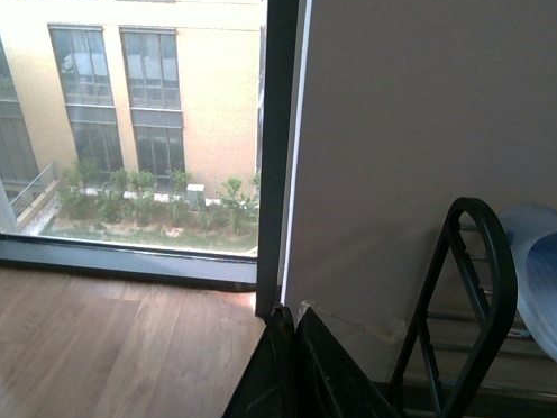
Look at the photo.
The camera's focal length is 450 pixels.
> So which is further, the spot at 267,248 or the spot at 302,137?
the spot at 267,248
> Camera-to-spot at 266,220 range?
78.9 cm
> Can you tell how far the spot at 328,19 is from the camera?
45.6 cm
